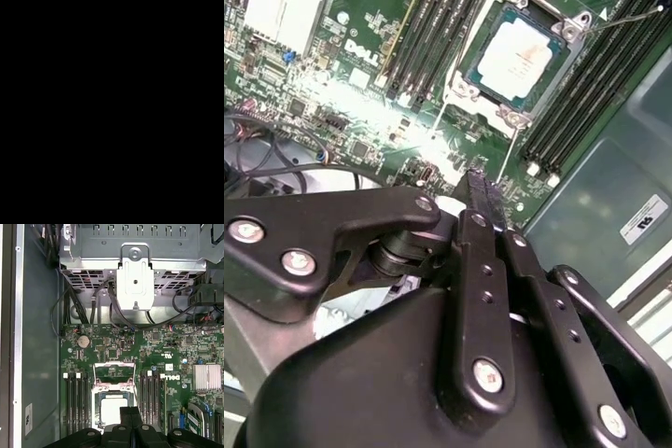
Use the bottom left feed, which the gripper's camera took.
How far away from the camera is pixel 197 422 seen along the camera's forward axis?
250 mm

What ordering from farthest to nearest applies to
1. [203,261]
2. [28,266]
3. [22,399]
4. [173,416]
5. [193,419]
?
[173,416] > [193,419] > [203,261] > [28,266] > [22,399]

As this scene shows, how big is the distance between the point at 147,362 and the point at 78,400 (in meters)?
0.13

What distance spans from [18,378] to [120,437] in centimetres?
11.2

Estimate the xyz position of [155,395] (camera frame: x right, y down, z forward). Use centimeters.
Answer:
(7.4, 10.1, 30.7)

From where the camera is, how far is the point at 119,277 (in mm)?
238

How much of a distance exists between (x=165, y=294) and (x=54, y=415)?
27.7cm

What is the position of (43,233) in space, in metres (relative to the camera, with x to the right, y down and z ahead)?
(-0.085, -0.127, 0.231)

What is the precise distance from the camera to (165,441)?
0.328ft

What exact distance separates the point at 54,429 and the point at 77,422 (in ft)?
0.12

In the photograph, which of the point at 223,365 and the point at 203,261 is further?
the point at 223,365

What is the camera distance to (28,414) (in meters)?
0.20

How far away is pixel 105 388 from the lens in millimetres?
308

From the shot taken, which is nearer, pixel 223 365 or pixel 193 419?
pixel 193 419

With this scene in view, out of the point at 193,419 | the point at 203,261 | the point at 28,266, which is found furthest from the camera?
the point at 193,419

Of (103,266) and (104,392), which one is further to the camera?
(104,392)

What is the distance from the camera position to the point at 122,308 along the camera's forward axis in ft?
0.77

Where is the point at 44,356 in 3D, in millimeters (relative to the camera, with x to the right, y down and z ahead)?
(-90, 28, 251)

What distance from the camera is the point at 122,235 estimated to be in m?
0.24

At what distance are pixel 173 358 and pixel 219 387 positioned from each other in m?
0.09

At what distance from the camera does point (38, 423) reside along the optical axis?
0.23 m

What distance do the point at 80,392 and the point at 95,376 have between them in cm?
3.5

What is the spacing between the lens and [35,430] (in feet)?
0.72
